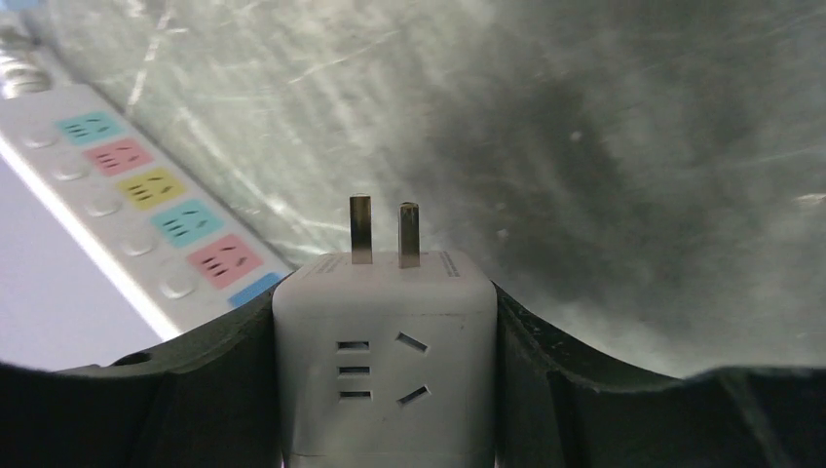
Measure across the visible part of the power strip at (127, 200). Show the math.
Physical span ≈ 8.2 cm
Edges: (79, 244), (172, 161)
Span in the image = √((172 - 79)² + (244 - 161)²) = 125 px
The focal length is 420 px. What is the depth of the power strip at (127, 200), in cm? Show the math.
Distance = focal length · physical span / span in the image = 420 · 8.2 / 125 = 27.6 cm
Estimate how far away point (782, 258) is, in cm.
9.5
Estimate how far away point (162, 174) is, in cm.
30.1
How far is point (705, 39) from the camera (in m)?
0.084
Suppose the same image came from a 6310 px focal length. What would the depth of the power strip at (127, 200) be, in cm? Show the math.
Distance = focal length · physical span / span in the image = 6310 · 8.2 / 125 = 413.9 cm
